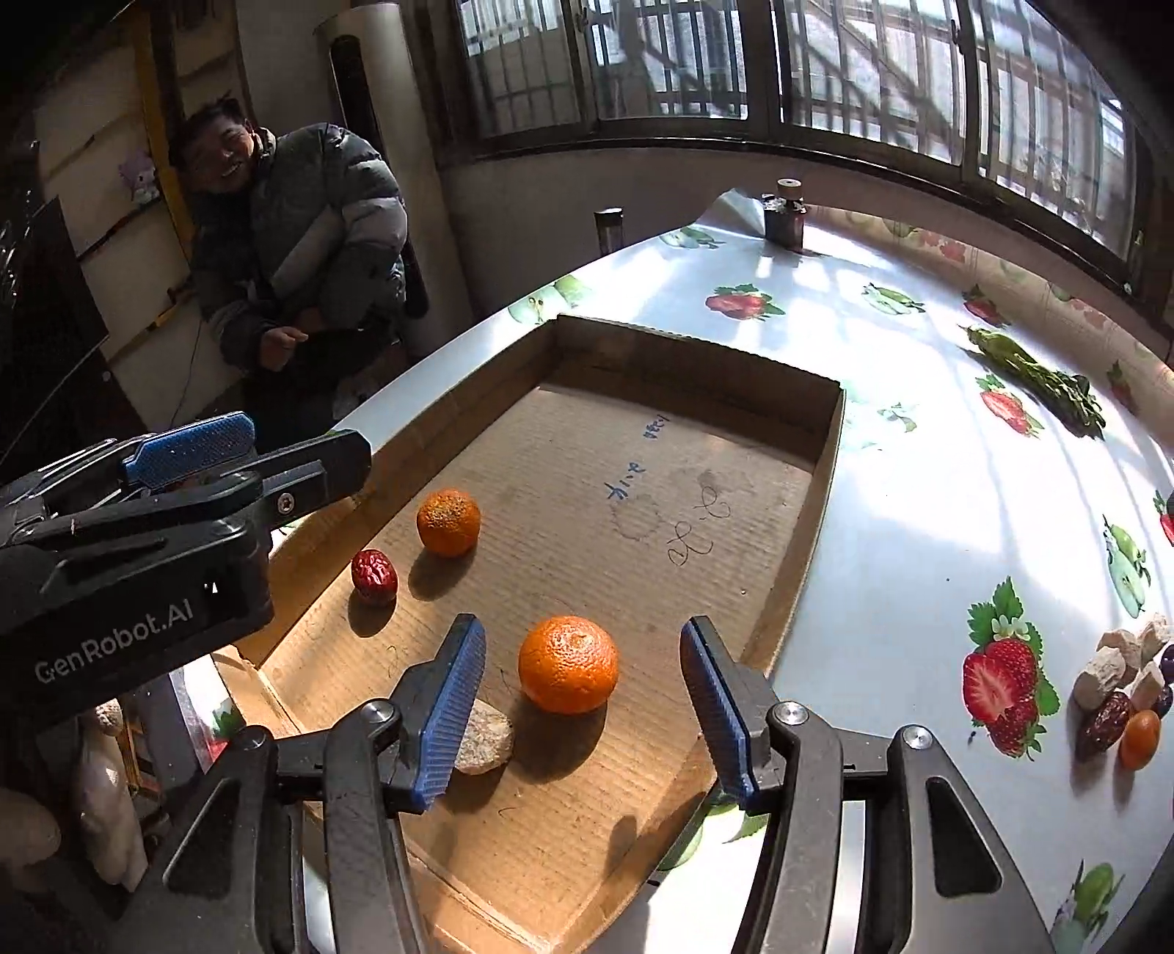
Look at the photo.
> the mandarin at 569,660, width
3 cm
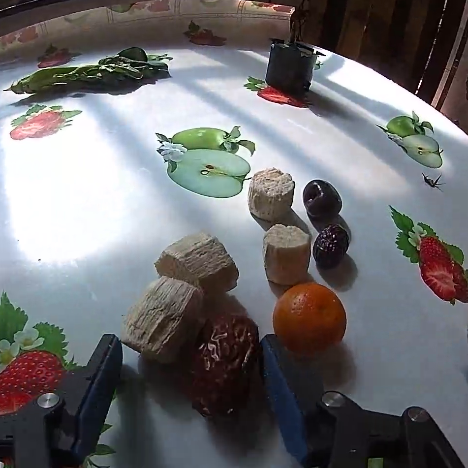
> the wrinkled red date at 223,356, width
3 cm
